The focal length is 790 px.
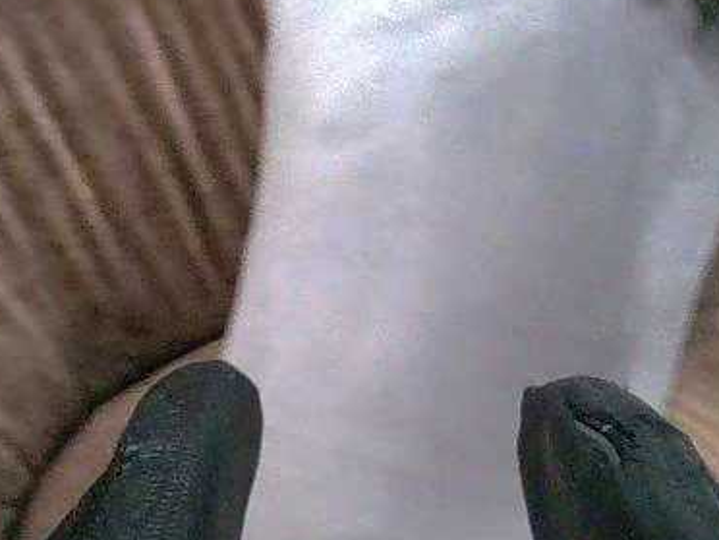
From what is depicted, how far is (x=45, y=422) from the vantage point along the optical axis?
58.3cm

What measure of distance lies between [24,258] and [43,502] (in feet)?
0.60

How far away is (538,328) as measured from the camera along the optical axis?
0.38m

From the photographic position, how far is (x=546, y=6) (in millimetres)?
356

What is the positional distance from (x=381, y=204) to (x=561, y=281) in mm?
93

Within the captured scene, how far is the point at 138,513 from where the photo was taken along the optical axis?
0.07 metres

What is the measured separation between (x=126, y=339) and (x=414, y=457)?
0.34m

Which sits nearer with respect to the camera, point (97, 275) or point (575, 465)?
point (575, 465)

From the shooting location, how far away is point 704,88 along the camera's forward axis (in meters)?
0.37

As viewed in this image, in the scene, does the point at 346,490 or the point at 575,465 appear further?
the point at 346,490

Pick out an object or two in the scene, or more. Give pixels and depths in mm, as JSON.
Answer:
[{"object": "pillow", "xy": [486, 300], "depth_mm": 377}]

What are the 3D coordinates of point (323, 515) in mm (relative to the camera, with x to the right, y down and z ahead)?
(-18, 125, 392)

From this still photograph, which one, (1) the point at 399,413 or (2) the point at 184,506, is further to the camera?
(1) the point at 399,413

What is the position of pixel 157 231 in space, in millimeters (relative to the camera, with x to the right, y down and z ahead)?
(-162, -31, 629)

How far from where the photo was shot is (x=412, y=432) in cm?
38.4

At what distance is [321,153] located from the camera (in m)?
0.40

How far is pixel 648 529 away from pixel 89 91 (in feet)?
1.93

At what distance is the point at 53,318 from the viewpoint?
0.58 m
